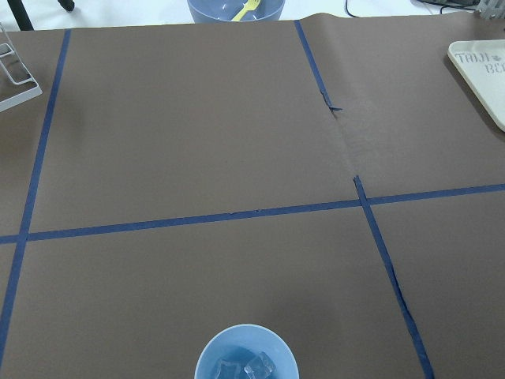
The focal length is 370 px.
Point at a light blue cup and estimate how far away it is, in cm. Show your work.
Pixel: (239, 343)
Edges: (202, 351), (290, 351)
Span in the image = 290 - 202 = 88 px
Real span ≈ 6.7 cm
Distance = focal length · real span / span in the image = 370 · 6.7 / 88 = 28.2 cm
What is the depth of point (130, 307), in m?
0.373
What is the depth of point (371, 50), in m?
0.631
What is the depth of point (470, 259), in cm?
42.2
